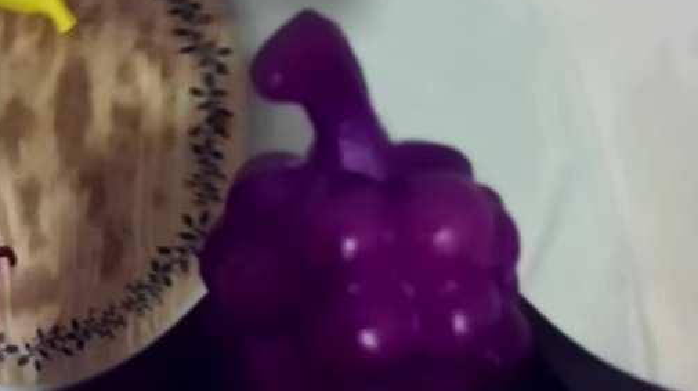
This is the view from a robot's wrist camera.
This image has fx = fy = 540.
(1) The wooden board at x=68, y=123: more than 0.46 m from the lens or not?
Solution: no
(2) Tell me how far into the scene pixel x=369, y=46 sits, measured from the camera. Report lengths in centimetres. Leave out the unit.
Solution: 32.8
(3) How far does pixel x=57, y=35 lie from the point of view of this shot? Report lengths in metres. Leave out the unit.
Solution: 0.266
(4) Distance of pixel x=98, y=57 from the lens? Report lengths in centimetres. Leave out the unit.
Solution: 27.5
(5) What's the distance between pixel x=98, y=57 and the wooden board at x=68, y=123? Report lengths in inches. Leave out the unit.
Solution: 1.6
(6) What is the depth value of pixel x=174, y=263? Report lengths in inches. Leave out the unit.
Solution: 11.6
